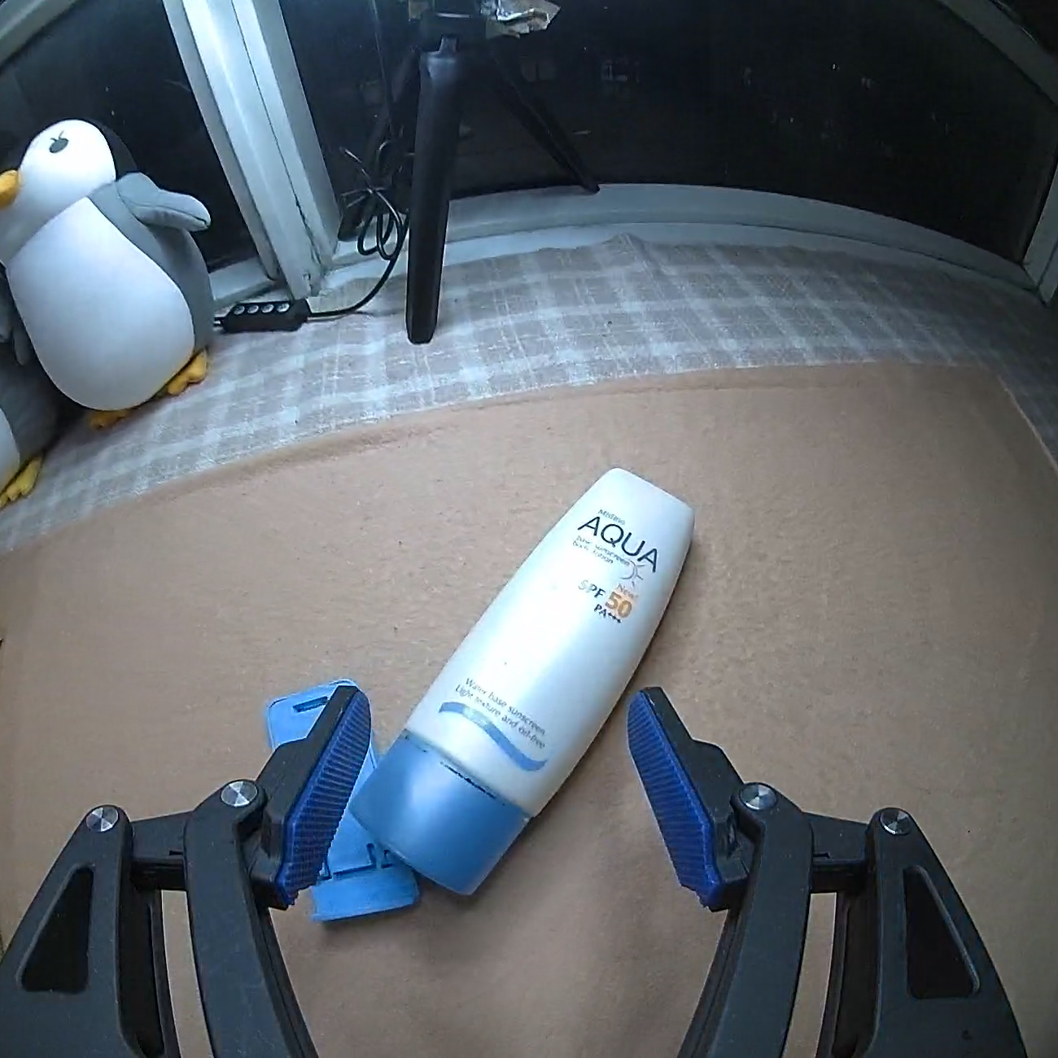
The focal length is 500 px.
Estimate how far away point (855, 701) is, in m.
0.139
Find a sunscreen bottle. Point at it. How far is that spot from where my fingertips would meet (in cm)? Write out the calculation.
Where the fingertips would meet: pixel (502, 703), depth ≈ 12.9 cm
Sunscreen bottle: pixel (561, 652), depth ≈ 13.3 cm
Forward = object depth - fingertip depth = 13.3 - 12.9 = 0.4 cm
Right of the fingertips ≈ 1.6 cm
Down from the fingertips ≈ -1.3 cm
Total distance = √(forward² + right² + down²) = √(0.4² + 1.6² + (-1.3)²) = 2.1 cm
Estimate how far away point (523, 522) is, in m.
0.184
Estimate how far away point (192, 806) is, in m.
0.144
